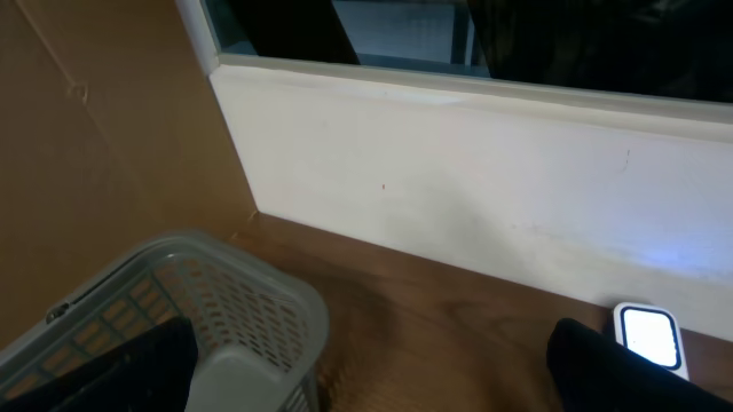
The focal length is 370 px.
how far till the fingertips are even with the grey plastic basket seen at column 255, row 310
=> about 0.319 meters
to reach the grey plastic basket seen at column 255, row 310 do the jaws go right? Return a boolean.
=> false
